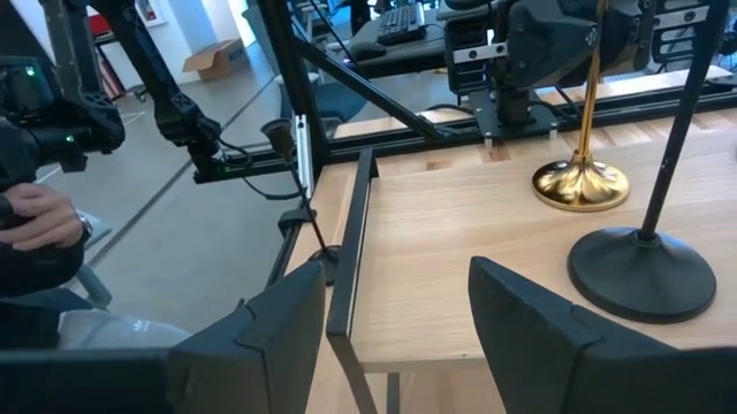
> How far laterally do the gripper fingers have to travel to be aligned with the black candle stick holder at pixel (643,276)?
Right by 0.137 metres
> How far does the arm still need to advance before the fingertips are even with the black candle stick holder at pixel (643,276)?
0.076 metres
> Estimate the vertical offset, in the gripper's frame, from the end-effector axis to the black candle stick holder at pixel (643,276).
Down by 0.047 metres
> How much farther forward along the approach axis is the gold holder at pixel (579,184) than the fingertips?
0.167 metres
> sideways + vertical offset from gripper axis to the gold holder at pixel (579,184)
Right by 0.147 metres, down by 0.023 metres
